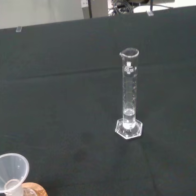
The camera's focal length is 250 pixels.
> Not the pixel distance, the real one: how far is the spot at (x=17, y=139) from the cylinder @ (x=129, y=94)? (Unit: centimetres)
27.1 centimetres
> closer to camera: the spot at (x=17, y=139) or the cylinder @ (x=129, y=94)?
The cylinder @ (x=129, y=94)
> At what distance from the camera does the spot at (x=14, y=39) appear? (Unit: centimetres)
89.4 centimetres
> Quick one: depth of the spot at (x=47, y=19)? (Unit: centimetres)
200.0 centimetres
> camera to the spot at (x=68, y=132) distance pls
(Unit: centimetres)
55.8 centimetres
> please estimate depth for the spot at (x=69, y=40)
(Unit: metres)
0.860 metres
